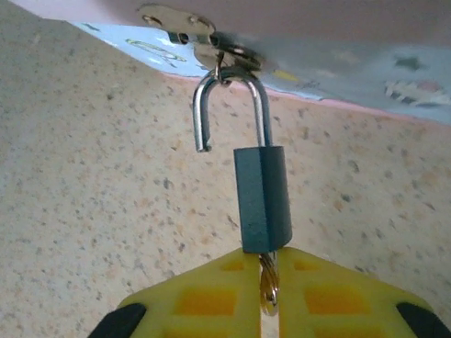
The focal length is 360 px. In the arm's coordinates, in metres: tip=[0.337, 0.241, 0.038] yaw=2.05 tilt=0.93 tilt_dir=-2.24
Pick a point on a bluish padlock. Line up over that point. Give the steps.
Bluish padlock: pixel (261, 176)
Spot straight below the gripper: (312, 265)
Gap right in the picture ~ 0.006 m (measured parallel to the ground, though from here the point appears left of the landing spot)
Gap up in the picture ~ 0.020 m
Picture right, in the arm's axes = (cos(yaw), sin(yaw)) = (cos(2.05), sin(2.05)) = (-0.461, 0.887)
Picture up, in the arm's axes = (-sin(yaw), cos(yaw)) = (-0.887, -0.461)
Move = gap right * picture right + gap up * picture up = 0.006 * (-0.461, 0.887) + 0.020 * (-0.887, -0.461) = (-0.021, -0.004) m
Goal = tip + move = (0.337, 0.241) + (-0.021, -0.004) = (0.316, 0.237) m
Length of the move = sqrt((-0.021)**2 + (-0.004)**2) = 0.021 m
Lined up before moving (within 0.02 m)? 0.021 >= 0.02, so no
